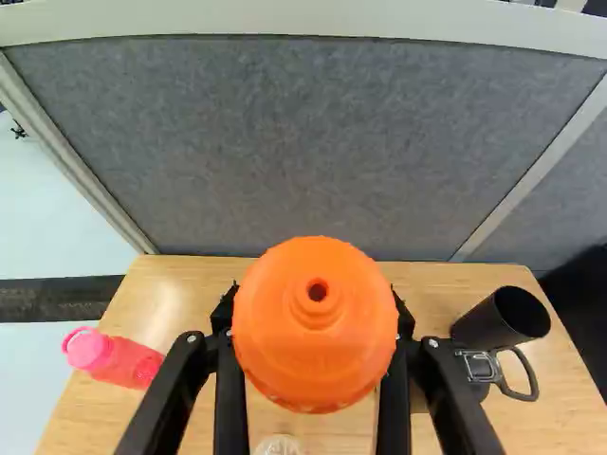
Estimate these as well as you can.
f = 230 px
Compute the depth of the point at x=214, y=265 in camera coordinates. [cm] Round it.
60 cm, roughly.

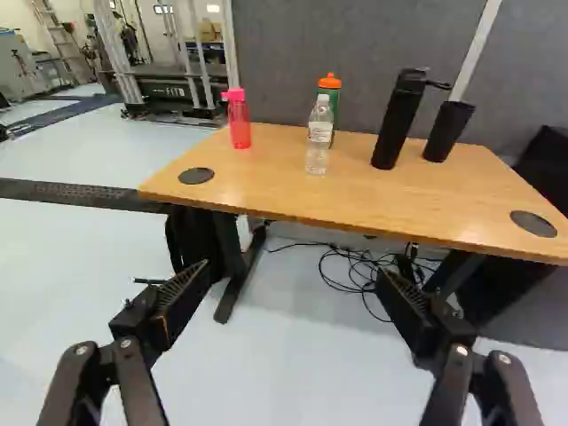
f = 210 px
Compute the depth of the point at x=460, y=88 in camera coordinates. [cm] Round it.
75 cm, roughly.

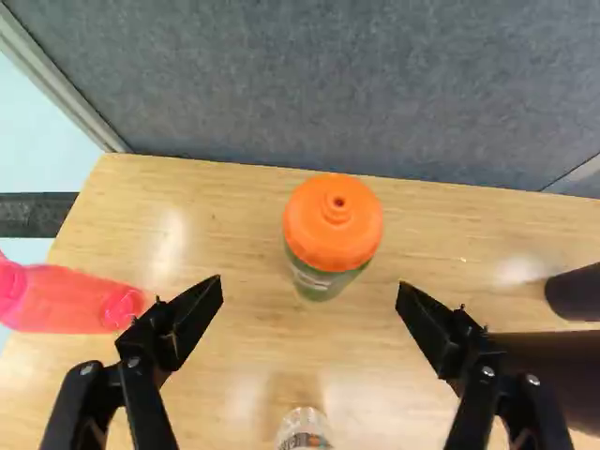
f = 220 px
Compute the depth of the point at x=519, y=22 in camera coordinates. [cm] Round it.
21 cm, roughly.

